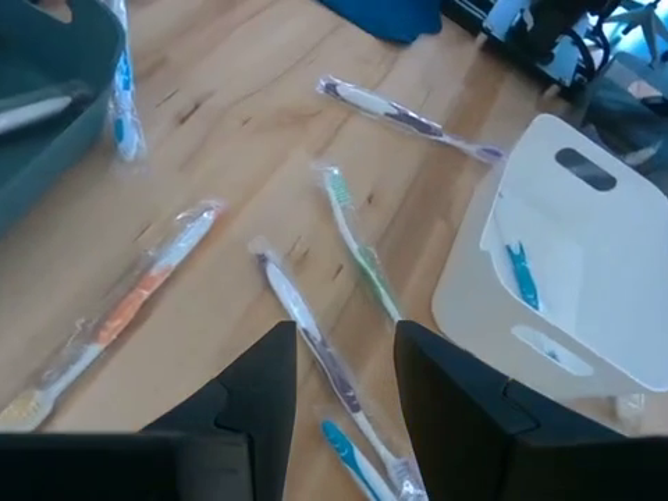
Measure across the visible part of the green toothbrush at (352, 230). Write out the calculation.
Actual size ≈ 12.9 cm
Opposite edges: (325, 167), (391, 319)
Size in the image = √((391 - 325)² + (319 - 167)²) = 166 px
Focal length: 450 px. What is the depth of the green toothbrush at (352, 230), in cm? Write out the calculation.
Distance from the camera = focal length · actual size / size in the image = 450 · 12.9 / 166 = 35.0 cm
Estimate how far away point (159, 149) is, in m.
0.322
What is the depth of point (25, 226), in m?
0.265
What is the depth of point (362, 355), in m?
0.301
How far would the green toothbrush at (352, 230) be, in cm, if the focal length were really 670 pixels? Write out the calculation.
Distance from the camera = focal length · actual size / size in the image = 670 · 12.9 / 166 = 52.1 cm
